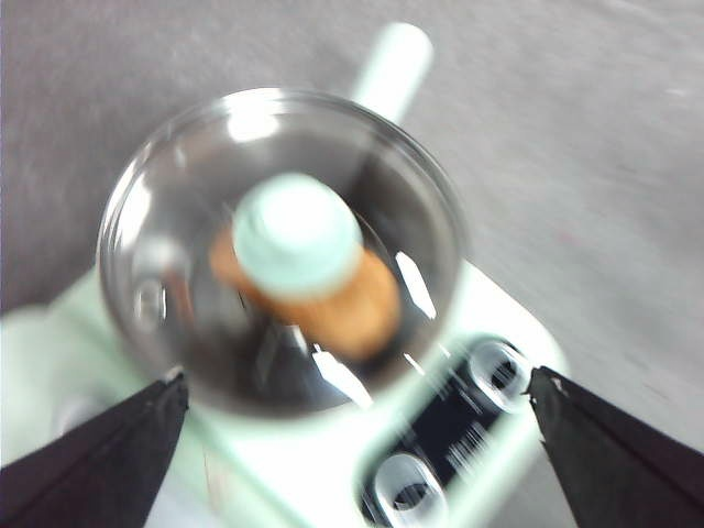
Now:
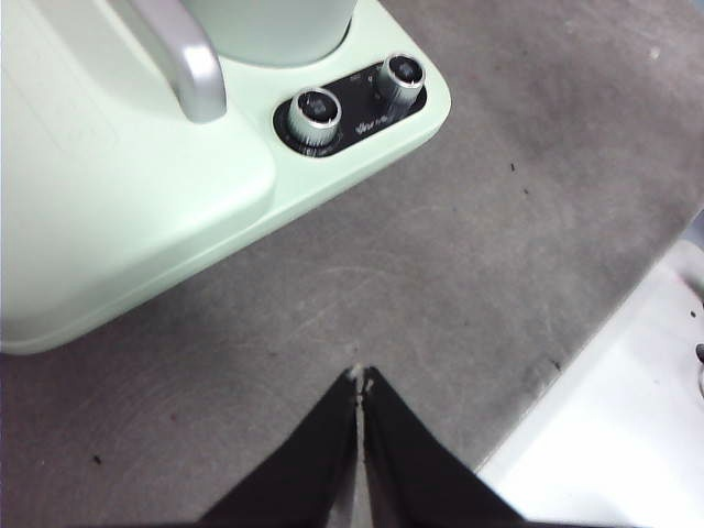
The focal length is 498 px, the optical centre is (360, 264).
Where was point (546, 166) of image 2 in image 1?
[682, 345]
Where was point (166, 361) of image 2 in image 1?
out of view
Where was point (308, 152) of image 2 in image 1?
out of view
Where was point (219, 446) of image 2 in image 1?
out of view
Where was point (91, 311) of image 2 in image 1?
out of view
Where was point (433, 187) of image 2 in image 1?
hidden
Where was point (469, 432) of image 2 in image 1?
out of view
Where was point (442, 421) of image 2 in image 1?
out of view
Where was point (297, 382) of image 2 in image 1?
out of view
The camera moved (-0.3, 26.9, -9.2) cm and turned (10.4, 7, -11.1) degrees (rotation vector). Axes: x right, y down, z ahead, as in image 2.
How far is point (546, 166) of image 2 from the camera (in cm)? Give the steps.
In image 1: (682, 345)
Lens distortion: small
Corrected for the turn = (682, 345) rotated by (-10.4, -7, 11.1) degrees = (588, 488)
Parallax in y = 488 − 166 = 322 px
Pixels from centre = 488 − 264 = 224 px
Depth = (focal length × move down − pixels from centre × move ahead) ÷ parallax = (498 × 26.9 − 224 × (-9.2)) ÷ 322 = (13396.2 − (-2060.8)) ÷ 322 = 15457 ÷ 322 = 48.0 cm
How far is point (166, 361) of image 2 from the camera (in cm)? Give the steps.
In image 1: out of view, so can't triangulate
Estimated depth ≈ 30.4 cm
